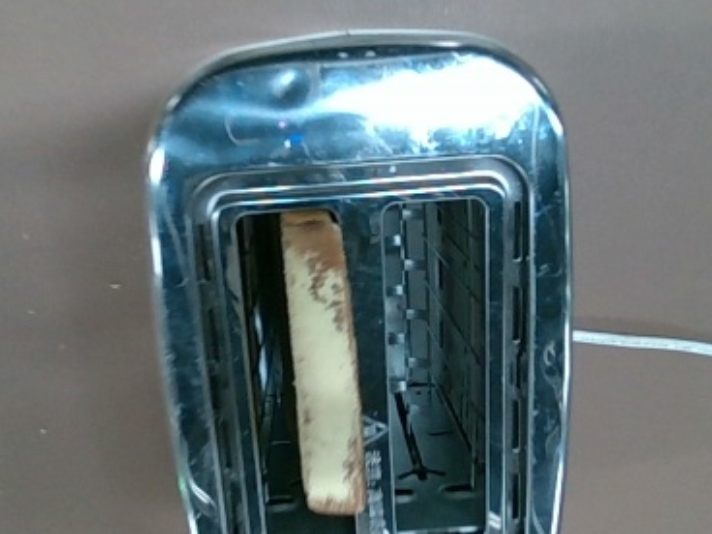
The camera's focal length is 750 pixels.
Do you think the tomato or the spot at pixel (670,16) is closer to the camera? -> No tomato in view
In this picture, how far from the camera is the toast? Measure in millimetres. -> Approximately 279 mm
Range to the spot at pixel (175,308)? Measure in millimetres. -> Approximately 265 mm
